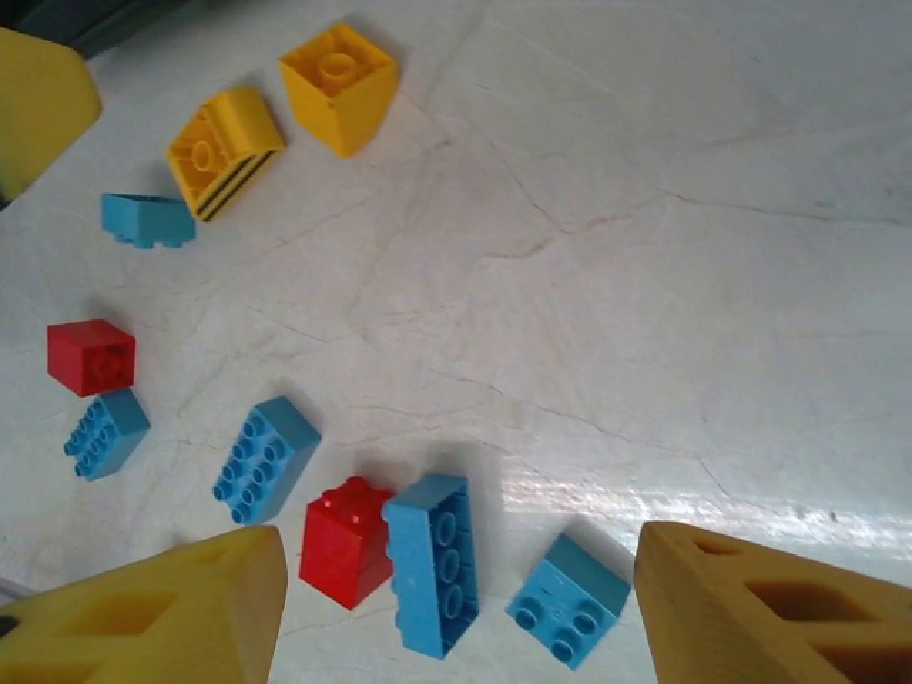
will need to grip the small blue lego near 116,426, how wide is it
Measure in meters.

0.036 meters

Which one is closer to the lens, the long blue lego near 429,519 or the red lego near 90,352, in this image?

the long blue lego

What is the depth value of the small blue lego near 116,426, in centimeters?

33.5 centimeters

